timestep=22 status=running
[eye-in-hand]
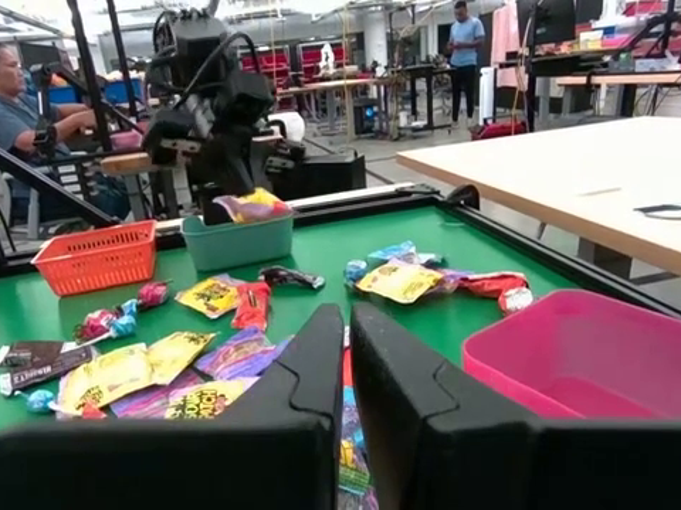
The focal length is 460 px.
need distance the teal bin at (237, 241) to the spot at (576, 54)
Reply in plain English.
The vector from the teal bin at (237, 241) to the spot at (576, 54) has a length of 145.0 inches.

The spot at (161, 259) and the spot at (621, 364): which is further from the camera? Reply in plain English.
Between the spot at (621, 364) and the spot at (161, 259), the one that lies farther from the camera is the spot at (161, 259).

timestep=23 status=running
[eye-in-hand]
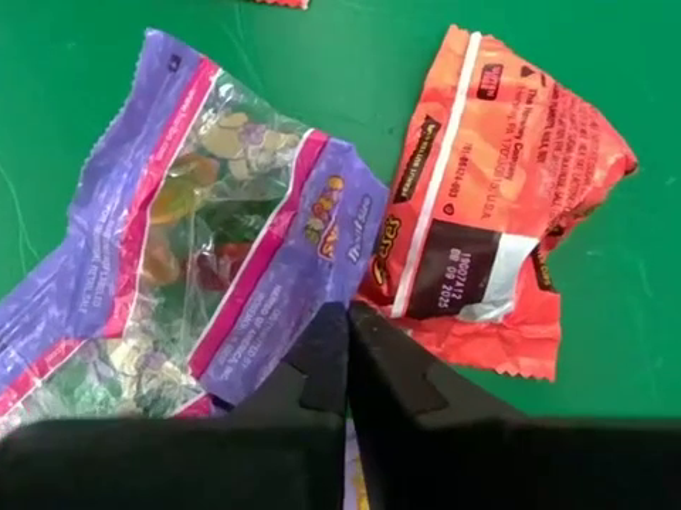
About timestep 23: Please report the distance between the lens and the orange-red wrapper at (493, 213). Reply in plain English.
The orange-red wrapper at (493, 213) has a depth from the camera of 4.1 inches.

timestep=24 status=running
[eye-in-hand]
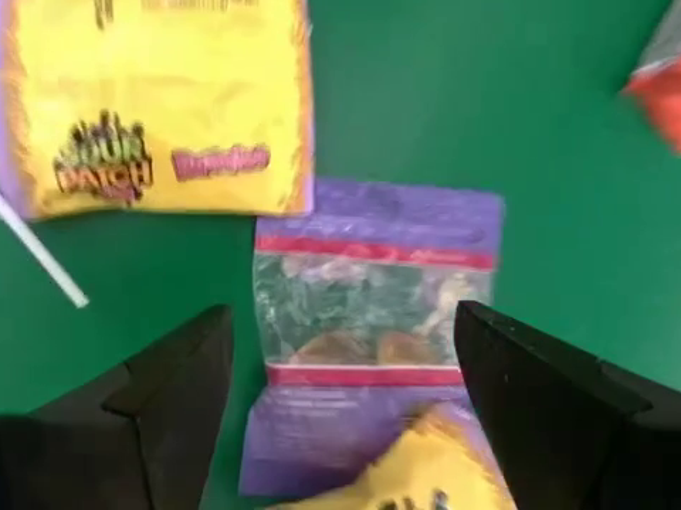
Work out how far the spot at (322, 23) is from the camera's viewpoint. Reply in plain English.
The camera is separated from the spot at (322, 23) by 5.2 inches.

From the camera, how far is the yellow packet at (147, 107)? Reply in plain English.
From the lens, the yellow packet at (147, 107) is about 4.4 inches away.

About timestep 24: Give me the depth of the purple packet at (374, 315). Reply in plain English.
The image puts the purple packet at (374, 315) at a depth of 5.4 inches.

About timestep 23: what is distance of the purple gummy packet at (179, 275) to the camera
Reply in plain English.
The purple gummy packet at (179, 275) has a depth from the camera of 4.4 inches.

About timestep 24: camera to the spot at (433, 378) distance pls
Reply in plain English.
Judging by eye, the spot at (433, 378) is 5.4 inches from the camera.

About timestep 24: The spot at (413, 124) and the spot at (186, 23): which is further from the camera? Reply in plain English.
Of the spot at (413, 124) and the spot at (186, 23), the one farther from the camera is the spot at (413, 124).

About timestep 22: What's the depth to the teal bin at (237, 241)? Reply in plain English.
Seen from the camera, the teal bin at (237, 241) lies at a depth of 25.1 inches.

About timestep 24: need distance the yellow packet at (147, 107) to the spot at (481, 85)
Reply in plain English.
Going straight from the yellow packet at (147, 107) to the spot at (481, 85) covers 3.9 inches.

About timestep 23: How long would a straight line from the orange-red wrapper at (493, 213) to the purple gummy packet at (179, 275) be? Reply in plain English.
The purple gummy packet at (179, 275) lies at a distance from the orange-red wrapper at (493, 213) of about 2.9 inches.

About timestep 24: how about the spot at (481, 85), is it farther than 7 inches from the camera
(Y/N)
N

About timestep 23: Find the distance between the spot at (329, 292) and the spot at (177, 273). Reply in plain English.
Between the spot at (329, 292) and the spot at (177, 273), the distance is 1.5 inches.

